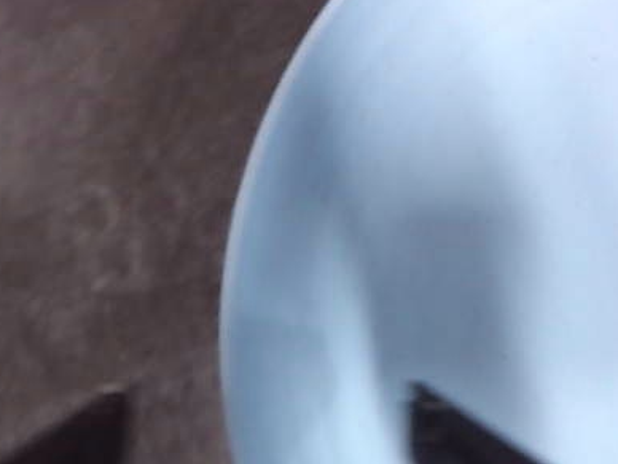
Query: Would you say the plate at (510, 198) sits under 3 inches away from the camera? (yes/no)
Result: No
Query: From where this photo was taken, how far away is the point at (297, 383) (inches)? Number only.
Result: 5.9
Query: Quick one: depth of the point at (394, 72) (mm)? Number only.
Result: 150
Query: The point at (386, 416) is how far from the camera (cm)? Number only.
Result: 15.2
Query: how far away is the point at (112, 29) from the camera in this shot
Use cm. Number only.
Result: 15.6
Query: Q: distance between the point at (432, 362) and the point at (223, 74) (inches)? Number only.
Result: 3.0
